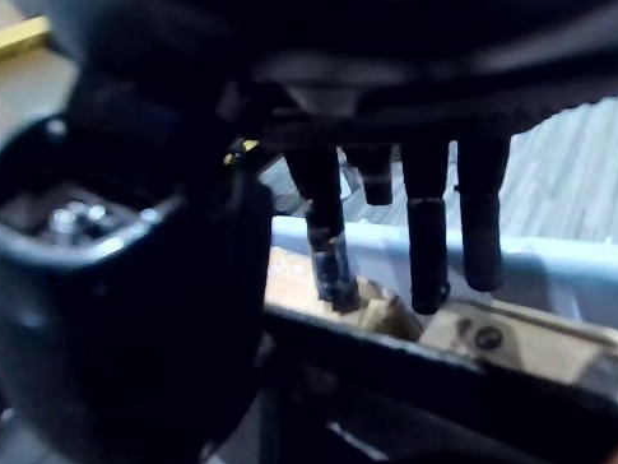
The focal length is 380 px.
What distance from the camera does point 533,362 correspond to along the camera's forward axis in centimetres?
7.9

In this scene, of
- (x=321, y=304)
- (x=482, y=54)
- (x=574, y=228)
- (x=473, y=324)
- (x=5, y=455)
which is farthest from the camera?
(x=574, y=228)

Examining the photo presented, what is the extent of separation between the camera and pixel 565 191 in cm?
86.6

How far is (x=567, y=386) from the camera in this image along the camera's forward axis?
0.230ft

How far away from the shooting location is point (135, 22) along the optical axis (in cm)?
5.2

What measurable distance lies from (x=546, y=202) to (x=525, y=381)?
0.967 meters

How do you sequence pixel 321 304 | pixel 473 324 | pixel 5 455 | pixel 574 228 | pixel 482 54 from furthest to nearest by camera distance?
pixel 574 228 > pixel 5 455 > pixel 321 304 > pixel 473 324 > pixel 482 54

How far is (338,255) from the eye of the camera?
125 mm

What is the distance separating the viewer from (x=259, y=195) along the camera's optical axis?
0.071 meters

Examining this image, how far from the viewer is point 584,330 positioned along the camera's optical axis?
0.081m

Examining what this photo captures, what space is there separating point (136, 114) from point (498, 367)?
80mm

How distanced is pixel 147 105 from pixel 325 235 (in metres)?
0.073

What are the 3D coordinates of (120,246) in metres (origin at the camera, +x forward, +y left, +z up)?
(0.052, 0.023, -0.002)

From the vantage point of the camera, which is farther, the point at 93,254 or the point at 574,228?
the point at 574,228

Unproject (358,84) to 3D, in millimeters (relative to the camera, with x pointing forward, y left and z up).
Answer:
(53, -7, 21)

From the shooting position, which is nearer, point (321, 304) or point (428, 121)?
point (428, 121)

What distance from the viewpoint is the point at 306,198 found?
118mm

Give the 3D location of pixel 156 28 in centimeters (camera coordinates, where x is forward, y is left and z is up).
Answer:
(5.2, 1.9, 2.6)

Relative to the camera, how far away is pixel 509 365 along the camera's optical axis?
8.1 centimetres

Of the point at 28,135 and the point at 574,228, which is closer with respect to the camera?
the point at 28,135

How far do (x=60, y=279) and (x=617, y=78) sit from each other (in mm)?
79
